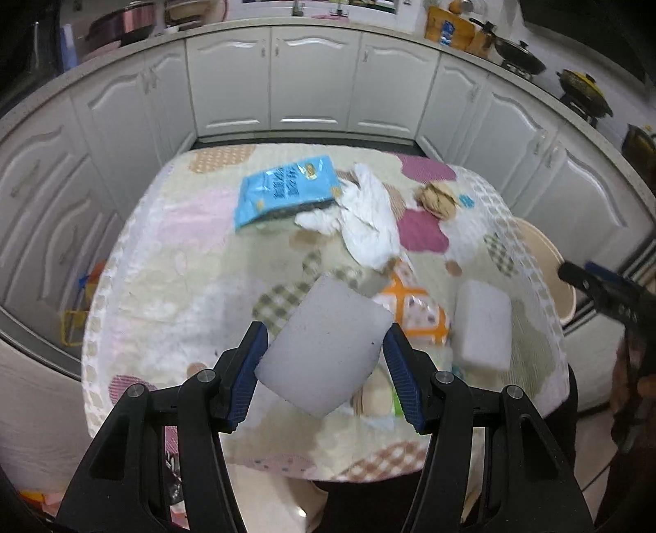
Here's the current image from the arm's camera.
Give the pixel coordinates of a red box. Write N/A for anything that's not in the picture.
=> N/A
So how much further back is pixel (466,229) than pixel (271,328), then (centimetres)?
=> 10 cm.
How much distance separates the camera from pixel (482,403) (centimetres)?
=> 6 cm.
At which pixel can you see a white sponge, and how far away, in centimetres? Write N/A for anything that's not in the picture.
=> (324,349), 10 cm
